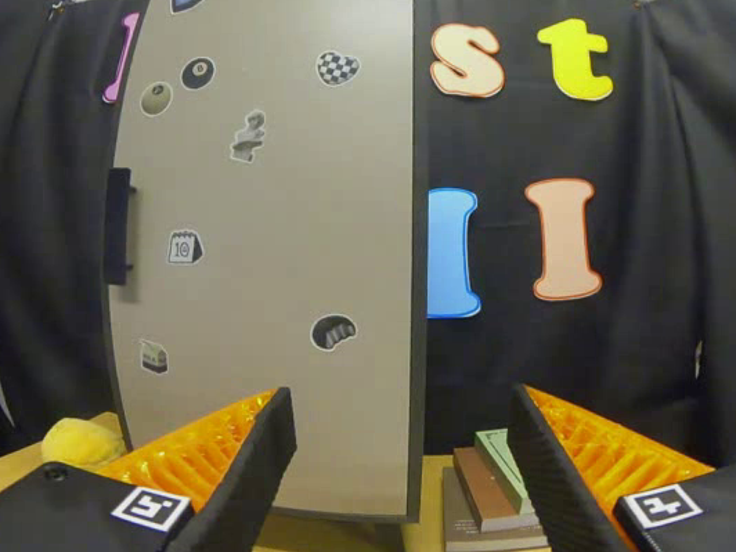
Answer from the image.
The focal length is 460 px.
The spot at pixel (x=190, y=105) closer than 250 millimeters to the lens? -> no
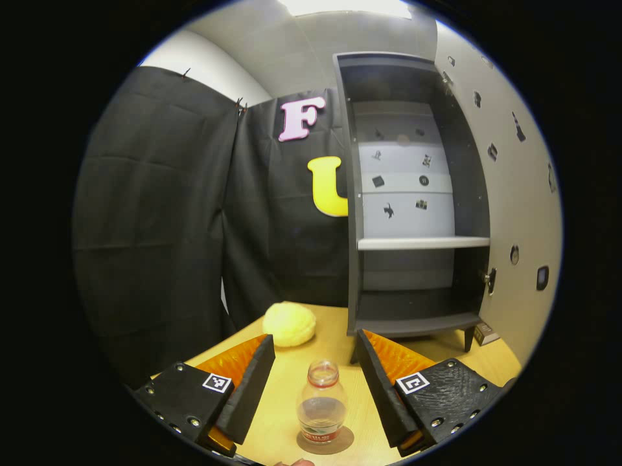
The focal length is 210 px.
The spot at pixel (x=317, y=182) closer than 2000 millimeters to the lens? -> yes
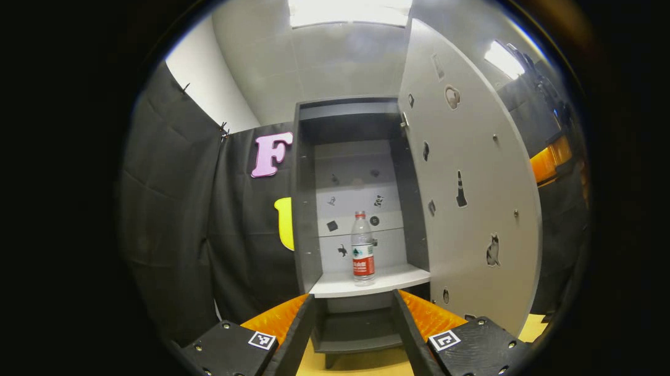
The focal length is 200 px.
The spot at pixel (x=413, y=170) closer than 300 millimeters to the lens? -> no
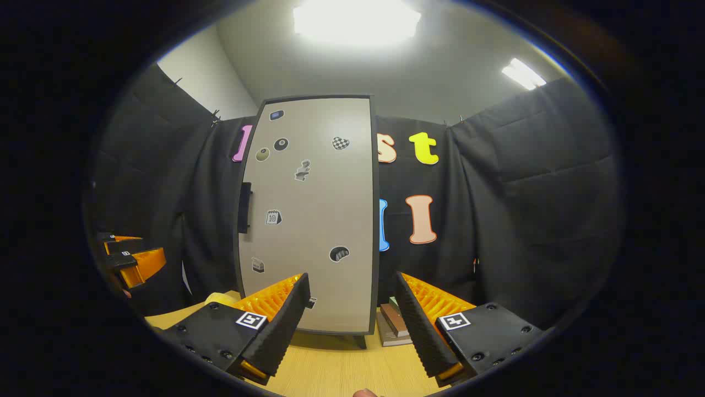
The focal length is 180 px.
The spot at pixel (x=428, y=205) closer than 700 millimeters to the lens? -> no
